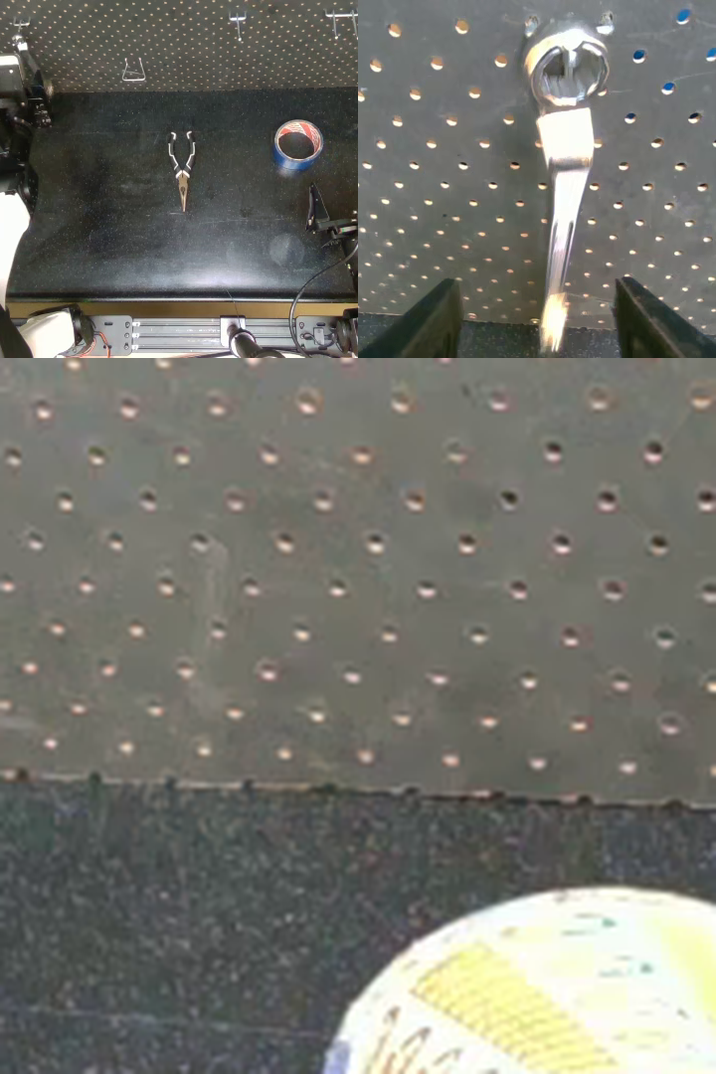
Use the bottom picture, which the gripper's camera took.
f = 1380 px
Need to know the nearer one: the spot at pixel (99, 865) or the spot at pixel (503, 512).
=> the spot at pixel (503, 512)
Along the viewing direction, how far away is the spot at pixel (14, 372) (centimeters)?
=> 39.3 cm
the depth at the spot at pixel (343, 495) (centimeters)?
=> 37.2 cm
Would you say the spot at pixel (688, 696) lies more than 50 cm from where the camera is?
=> no
